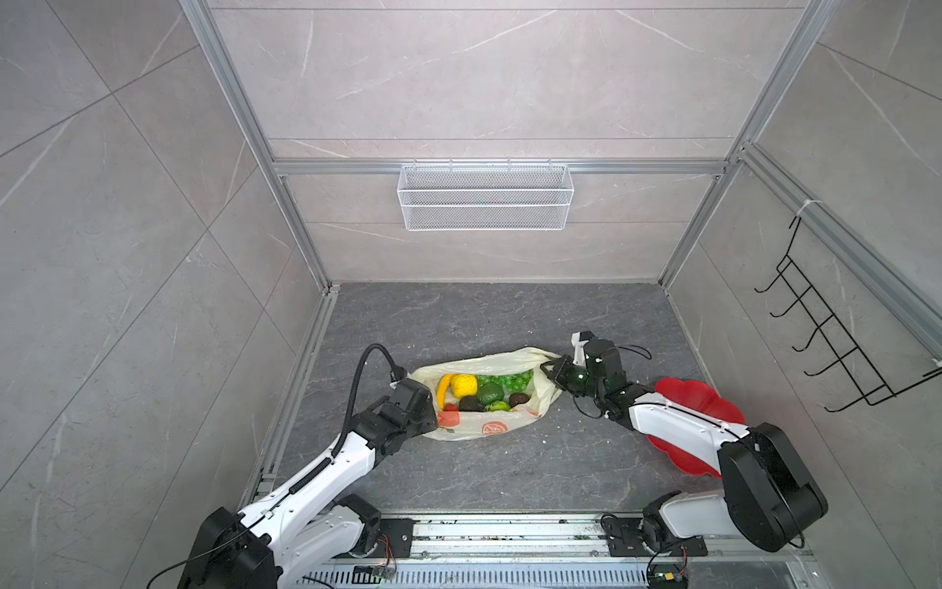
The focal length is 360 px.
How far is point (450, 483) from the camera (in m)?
0.824
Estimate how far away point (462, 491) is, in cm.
81.5
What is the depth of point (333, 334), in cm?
109.8
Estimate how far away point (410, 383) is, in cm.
64.5
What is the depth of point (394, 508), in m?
0.794
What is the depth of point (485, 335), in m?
1.091
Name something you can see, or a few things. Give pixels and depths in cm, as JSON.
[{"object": "white wire mesh basket", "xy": [511, 201], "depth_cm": 90.2}]
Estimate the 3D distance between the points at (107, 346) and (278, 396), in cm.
50.4
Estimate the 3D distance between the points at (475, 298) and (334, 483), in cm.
77.3
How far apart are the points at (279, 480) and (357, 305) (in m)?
0.540
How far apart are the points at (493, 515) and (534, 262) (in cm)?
76.1
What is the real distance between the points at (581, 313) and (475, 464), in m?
0.580
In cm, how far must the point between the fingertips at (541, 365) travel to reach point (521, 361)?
5.6
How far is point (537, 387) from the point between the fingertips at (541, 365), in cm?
6.9
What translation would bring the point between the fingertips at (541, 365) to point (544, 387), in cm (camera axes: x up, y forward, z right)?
-4.2, -5.4, -0.4
